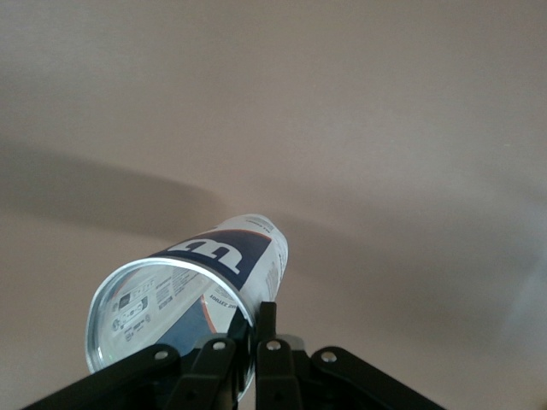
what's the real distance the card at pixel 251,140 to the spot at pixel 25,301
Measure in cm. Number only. card not found
